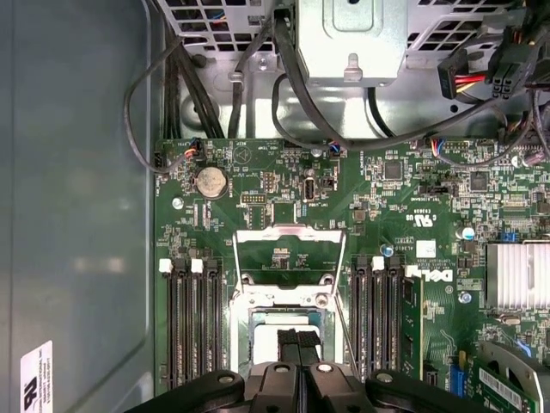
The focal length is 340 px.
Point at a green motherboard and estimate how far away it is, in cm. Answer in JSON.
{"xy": [417, 219], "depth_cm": 23.0}
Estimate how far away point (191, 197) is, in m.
0.232
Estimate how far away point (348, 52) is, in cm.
14.9
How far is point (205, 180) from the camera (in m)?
0.226
